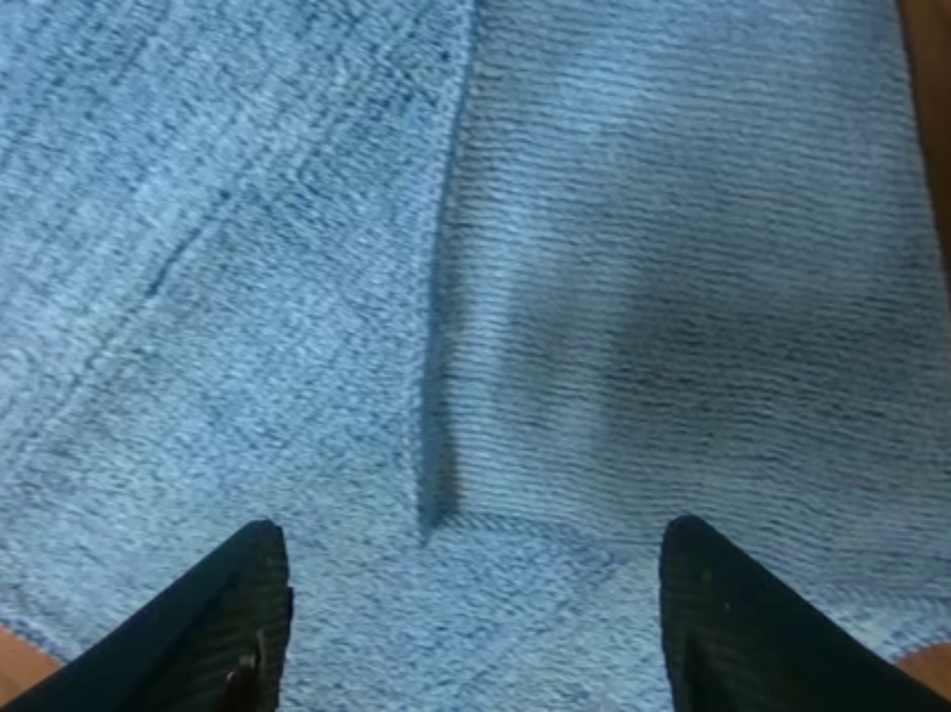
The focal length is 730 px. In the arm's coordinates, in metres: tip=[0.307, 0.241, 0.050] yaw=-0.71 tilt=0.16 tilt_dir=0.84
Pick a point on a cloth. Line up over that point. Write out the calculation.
Cloth: pixel (369, 224)
Going straight down, the gripper lands at: (464, 396)
Gap right in the image ≈ -0.018 m
Gap up in the image ≈ 0.037 m
Image right, in the arm's axes = (cos(yaw), sin(yaw)) = (cos(-0.71), sin(-0.71)) = (0.758, -0.652)
Image up, in the arm's axes = (-sin(yaw), cos(yaw)) = (0.652, 0.758)
Move = gap right × image right + gap up × image up = -0.018 × (0.758, -0.652) + 0.037 × (0.652, 0.758) = (0.010, 0.040) m
Target = tip + move = (0.307, 0.241) + (0.010, 0.040) = (0.317, 0.281) m
Distance to move = √(0.010² + 0.040²) = 0.041 m
Lined up to begin with (within 0.02 m)? 0.041 ≥ 0.02, so no
